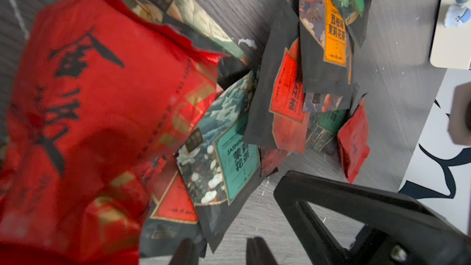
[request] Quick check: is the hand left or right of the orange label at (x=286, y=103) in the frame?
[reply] left
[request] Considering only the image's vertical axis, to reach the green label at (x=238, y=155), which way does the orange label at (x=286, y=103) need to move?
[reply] down
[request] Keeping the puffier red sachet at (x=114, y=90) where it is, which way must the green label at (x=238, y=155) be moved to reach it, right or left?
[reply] left
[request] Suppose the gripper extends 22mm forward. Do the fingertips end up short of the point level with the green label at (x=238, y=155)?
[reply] yes
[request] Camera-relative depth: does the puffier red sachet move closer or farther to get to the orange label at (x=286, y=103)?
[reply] farther
